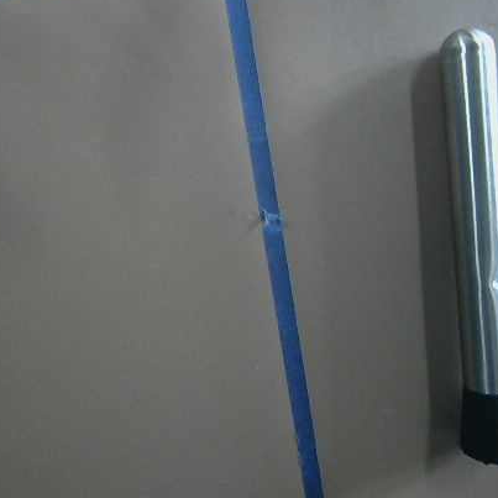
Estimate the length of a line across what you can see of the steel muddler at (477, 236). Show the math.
True span ≈ 20.7 cm
Opposite edges: (461, 29), (495, 463)
Span in the image = sqrt((495 - 461)^2 + (463 - 29)^2) = 435 px
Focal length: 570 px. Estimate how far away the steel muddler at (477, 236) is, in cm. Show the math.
Distance from the camera = focal length * true span / span in the image = 570 * 20.7 / 435 = 27.1 cm
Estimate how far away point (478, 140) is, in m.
0.266
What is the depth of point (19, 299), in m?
0.293
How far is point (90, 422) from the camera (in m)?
0.301
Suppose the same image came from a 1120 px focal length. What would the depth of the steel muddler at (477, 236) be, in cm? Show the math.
Distance from the camera = focal length * true span / span in the image = 1120 * 20.7 / 435 = 53.3 cm
